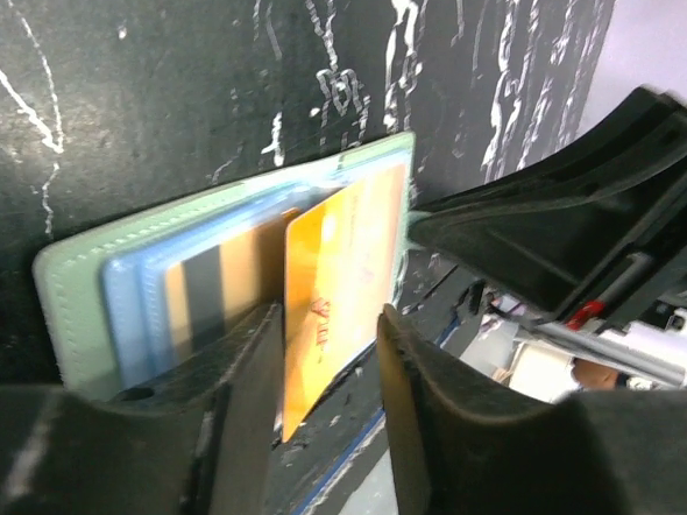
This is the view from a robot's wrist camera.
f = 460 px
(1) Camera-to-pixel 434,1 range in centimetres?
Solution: Approx. 19 cm
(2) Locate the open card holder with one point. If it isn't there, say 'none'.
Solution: 76,287
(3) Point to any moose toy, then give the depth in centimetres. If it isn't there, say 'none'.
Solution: none
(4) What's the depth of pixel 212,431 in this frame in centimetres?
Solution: Approx. 7 cm
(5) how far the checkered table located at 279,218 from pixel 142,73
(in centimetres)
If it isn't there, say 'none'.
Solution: none
